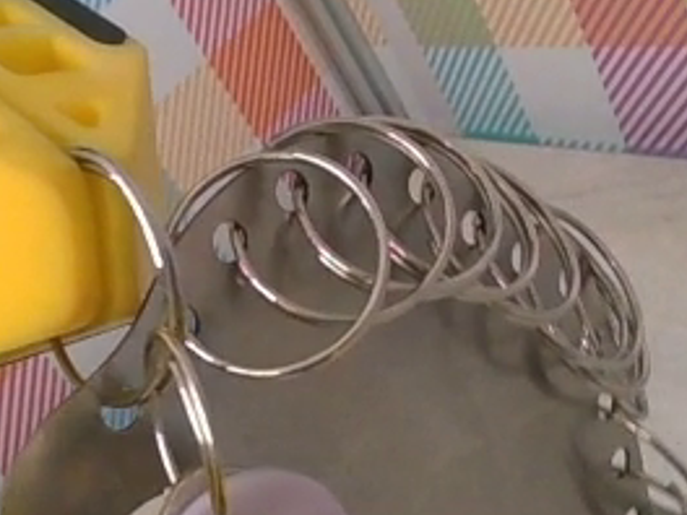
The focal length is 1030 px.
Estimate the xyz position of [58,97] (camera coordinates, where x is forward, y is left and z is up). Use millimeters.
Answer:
(102, 29, 16)

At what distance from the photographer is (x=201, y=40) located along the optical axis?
84.5cm

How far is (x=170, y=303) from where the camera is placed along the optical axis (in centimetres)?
9.3

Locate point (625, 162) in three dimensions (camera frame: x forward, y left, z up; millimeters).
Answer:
(756, -203, 69)

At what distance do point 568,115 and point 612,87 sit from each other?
0.059 m

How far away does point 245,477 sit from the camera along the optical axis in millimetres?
89

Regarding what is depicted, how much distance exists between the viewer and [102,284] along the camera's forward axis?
0.091 meters

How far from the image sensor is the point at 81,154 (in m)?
0.090

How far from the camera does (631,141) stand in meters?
0.782

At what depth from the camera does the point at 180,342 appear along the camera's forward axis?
0.095 m

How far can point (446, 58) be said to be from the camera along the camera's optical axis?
0.859 metres

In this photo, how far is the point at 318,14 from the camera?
2.936 ft

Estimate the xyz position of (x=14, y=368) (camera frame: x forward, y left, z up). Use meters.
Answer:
(0.782, 0.257, -0.086)
